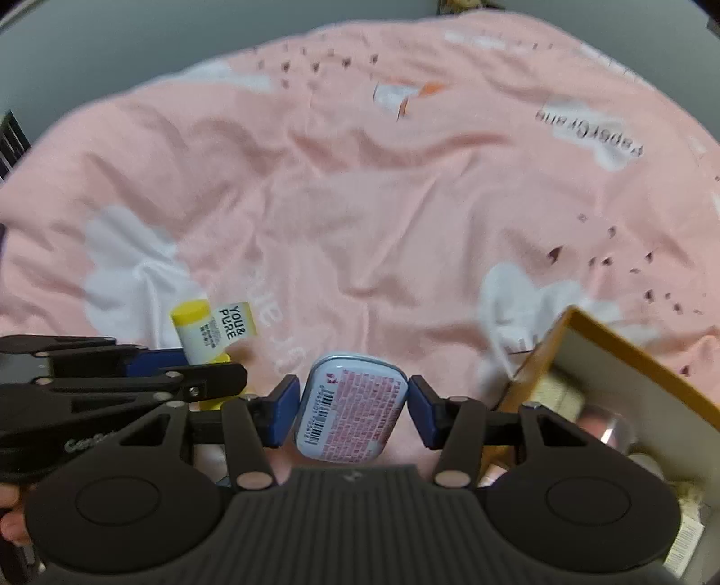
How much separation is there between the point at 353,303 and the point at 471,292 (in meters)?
0.09

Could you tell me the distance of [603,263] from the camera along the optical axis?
9.93 inches

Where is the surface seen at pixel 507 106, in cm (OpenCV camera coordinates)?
(22.3, -28.6, 39.4)

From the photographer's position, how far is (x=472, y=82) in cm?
41.2

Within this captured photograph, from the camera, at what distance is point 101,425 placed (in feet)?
0.27

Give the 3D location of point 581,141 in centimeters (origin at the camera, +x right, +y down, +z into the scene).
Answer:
(32.2, -23.0, 35.8)

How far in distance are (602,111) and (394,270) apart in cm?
44.3

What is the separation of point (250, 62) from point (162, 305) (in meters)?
0.37

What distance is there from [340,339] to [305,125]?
0.22m

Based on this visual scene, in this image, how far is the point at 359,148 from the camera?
0.30 m

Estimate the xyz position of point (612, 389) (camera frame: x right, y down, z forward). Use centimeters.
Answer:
(17.0, 5.7, 17.0)

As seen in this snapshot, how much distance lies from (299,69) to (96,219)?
32.5cm

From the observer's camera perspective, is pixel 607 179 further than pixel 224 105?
Yes

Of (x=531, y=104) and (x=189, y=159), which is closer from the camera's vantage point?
(x=189, y=159)

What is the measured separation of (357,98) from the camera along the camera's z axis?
344 millimetres

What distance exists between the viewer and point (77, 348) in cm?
14.1

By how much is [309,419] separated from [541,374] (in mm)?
108

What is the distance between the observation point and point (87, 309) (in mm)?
189

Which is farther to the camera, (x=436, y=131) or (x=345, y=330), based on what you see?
(x=436, y=131)

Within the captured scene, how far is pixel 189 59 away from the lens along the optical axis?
0.87m

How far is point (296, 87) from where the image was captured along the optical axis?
0.34 meters

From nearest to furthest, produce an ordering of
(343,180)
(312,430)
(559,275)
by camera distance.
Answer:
(312,430) < (559,275) < (343,180)

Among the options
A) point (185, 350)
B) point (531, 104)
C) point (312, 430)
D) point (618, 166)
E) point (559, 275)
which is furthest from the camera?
point (531, 104)
